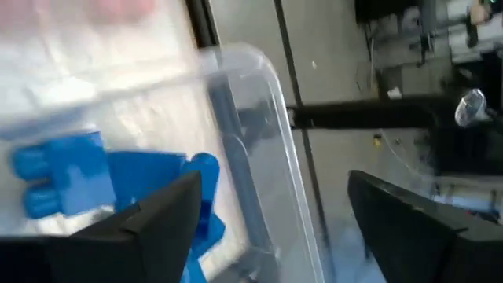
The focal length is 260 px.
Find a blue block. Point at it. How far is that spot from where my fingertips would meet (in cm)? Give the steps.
Where the fingertips would meet: at (274, 185), depth ~ 10.9 cm
Blue block: at (65, 161), depth ~ 19.1 cm
Forward = object depth - fingertip depth = 19.1 - 10.9 = 8.2 cm
Right of the fingertips ~ -14.9 cm
Down from the fingertips ~ -0.4 cm
Total distance = sqrt(forward**2 + right**2 + down**2) = sqrt(8.2**2 + (-14.9)**2 + (-0.4)**2) = 17.0 cm
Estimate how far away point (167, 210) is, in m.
0.070
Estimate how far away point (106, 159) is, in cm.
20.9
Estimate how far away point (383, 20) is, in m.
2.216
